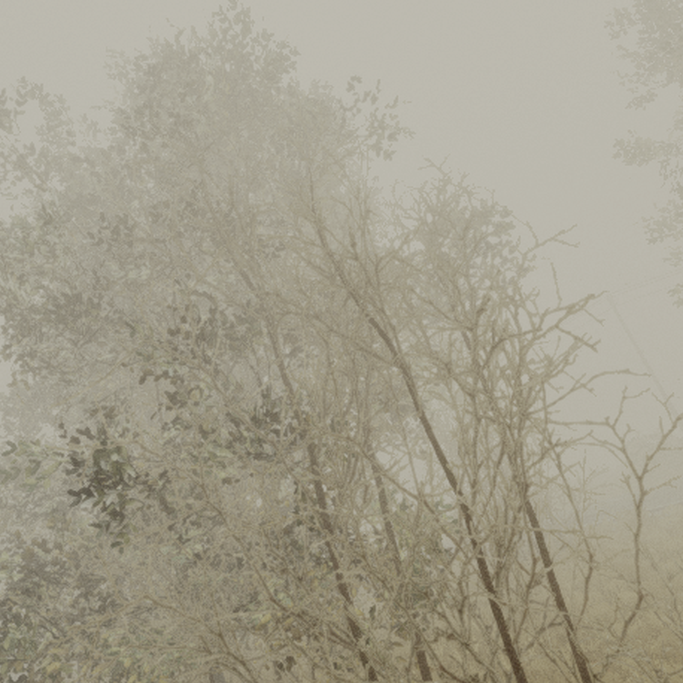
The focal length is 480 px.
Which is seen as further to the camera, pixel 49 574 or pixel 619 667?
pixel 49 574

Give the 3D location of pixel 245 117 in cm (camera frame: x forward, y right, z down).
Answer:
(1071, -213, -476)

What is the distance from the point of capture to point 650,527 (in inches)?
578

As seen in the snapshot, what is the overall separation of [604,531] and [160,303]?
56.6ft

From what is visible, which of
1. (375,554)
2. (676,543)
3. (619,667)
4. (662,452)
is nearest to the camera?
(375,554)

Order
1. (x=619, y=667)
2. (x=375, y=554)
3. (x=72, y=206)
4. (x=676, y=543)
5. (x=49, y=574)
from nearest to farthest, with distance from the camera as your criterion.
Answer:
1. (x=375, y=554)
2. (x=619, y=667)
3. (x=49, y=574)
4. (x=72, y=206)
5. (x=676, y=543)

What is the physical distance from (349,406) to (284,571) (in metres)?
2.30

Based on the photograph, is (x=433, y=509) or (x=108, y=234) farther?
(x=108, y=234)

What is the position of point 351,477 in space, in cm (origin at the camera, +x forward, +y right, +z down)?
(597, 10, 177)

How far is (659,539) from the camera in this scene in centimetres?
1394

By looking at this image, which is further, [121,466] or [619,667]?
[619,667]

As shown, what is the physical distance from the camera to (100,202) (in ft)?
36.6

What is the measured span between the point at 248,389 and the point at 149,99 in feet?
20.5

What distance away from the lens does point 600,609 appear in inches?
367

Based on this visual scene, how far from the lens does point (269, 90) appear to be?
35.4 ft

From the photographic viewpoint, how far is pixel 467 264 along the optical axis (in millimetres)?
6958

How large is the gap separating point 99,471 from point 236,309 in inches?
292

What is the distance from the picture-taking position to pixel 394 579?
169 inches

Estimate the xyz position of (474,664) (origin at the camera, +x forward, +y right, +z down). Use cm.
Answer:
(905, 263, 644)

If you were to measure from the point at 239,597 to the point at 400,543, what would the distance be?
162 inches

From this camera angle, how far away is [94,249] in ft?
35.4

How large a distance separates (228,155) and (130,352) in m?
9.76

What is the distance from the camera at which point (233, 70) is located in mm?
11581
